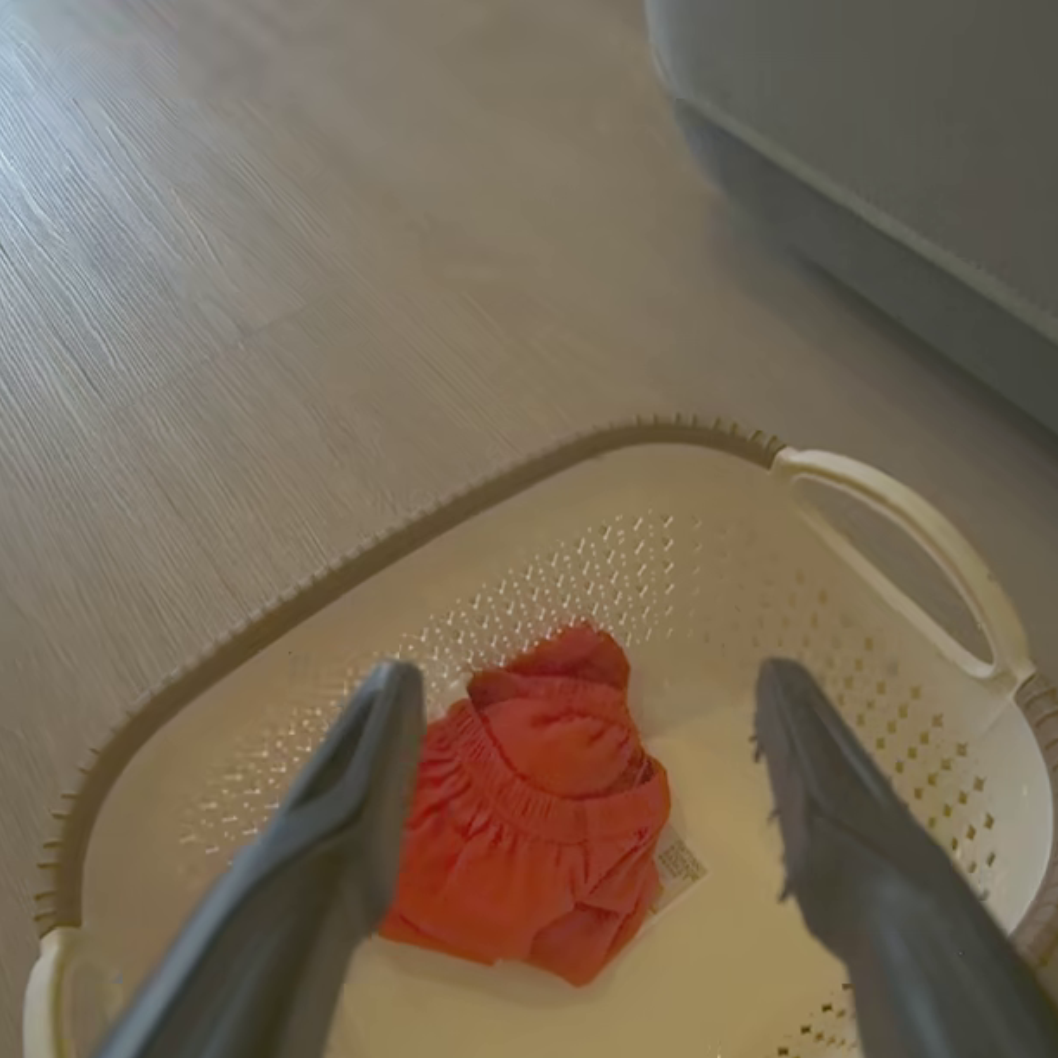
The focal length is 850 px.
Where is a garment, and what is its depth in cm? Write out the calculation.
Location: (540, 789)
Opposite edges: (509, 959), (583, 626)
Size in pixels = sqrt((583 - 509)**2 + (959 - 626)**2) = 341 px
True size ~ 14.5 cm
Distance = focal length * true size / size in pixels = 850 * 14.5 / 341 = 36.1 cm
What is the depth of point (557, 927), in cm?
34.9
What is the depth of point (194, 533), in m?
0.497
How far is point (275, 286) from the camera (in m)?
0.595
